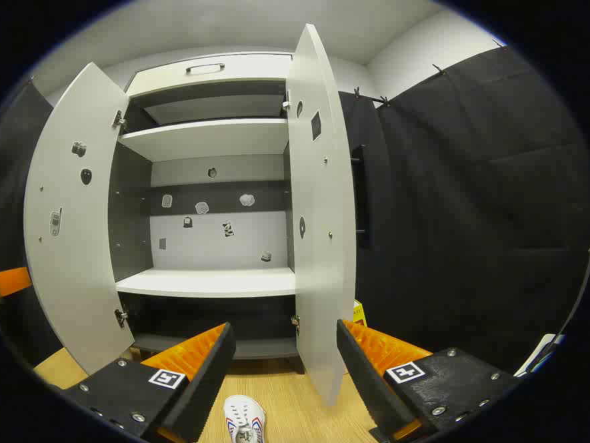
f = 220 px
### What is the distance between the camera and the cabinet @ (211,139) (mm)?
Roughly 555 mm.

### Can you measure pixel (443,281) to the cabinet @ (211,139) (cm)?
Roughly 113.5 cm.

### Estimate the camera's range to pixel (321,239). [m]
Roughly 0.280 m.

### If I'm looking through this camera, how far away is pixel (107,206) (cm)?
Roughly 37.7 cm.

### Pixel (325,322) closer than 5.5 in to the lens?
No.

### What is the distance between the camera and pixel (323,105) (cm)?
Roughly 23.5 cm.

